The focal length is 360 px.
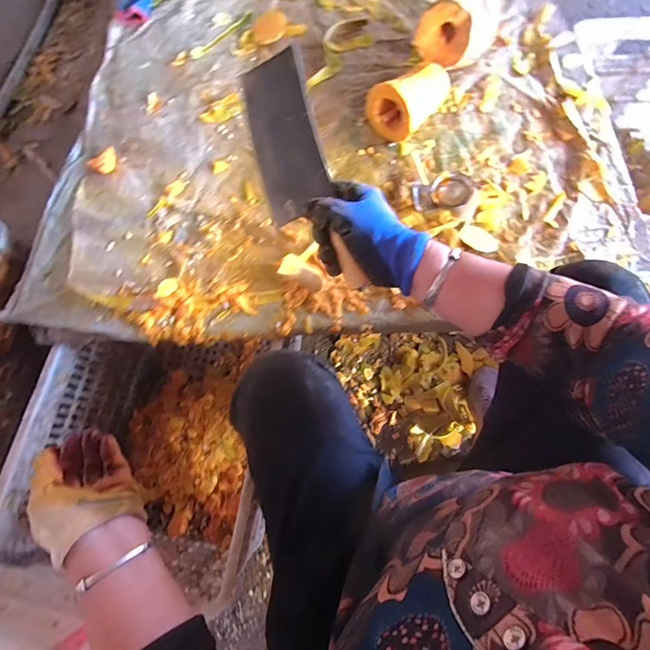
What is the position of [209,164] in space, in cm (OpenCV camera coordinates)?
(-20.9, -29.0, 65.4)

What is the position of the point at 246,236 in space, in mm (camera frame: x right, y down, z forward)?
(-131, -148, 607)

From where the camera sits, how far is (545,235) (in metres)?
0.600

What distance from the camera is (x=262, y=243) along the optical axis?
0.601 m

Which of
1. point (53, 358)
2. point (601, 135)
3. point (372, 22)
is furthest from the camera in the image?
point (372, 22)

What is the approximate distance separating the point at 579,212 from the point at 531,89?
287 mm

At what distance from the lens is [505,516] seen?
0.243m

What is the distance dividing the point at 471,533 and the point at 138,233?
628 millimetres

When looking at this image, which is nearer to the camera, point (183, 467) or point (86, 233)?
point (86, 233)

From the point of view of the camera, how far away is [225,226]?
2.021 feet

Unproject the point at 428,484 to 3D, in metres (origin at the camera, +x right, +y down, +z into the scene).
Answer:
(0.111, 0.172, 0.391)

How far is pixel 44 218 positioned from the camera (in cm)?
62.3

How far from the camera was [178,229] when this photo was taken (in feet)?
2.027

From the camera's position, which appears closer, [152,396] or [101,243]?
[101,243]

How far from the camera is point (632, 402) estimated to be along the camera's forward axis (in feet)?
0.791

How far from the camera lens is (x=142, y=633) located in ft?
0.976

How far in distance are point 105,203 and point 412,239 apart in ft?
1.833

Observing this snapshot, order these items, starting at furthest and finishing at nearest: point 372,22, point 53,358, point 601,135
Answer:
1. point 372,22
2. point 601,135
3. point 53,358

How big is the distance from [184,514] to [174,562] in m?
0.157

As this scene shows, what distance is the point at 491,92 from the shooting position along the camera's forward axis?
704 millimetres

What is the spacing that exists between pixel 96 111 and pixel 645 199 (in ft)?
4.048

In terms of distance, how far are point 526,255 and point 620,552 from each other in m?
0.493

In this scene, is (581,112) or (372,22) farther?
(372,22)
